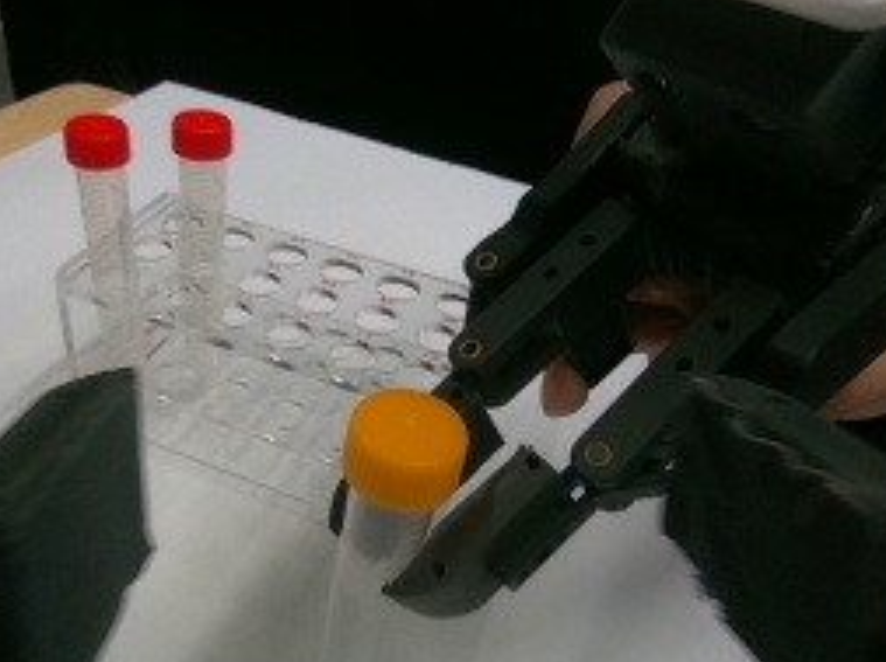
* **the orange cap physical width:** 0.8 inches.
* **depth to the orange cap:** 5.1 inches.
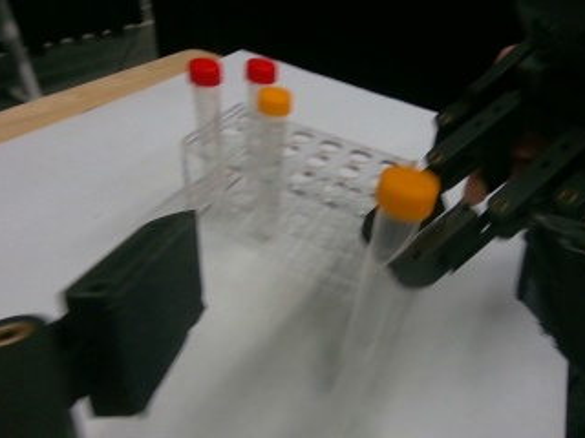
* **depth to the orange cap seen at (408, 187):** 5.4 inches.
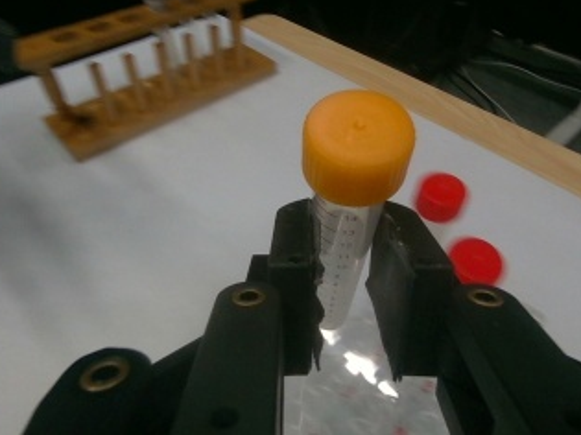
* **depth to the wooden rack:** 14.6 inches.
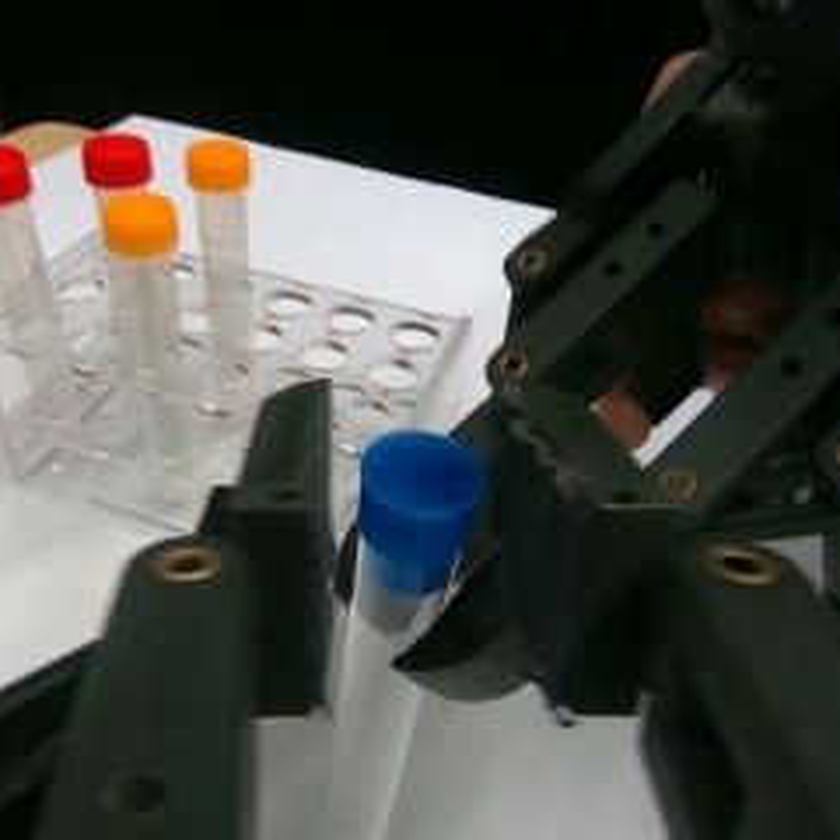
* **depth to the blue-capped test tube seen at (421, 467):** 4.1 inches.
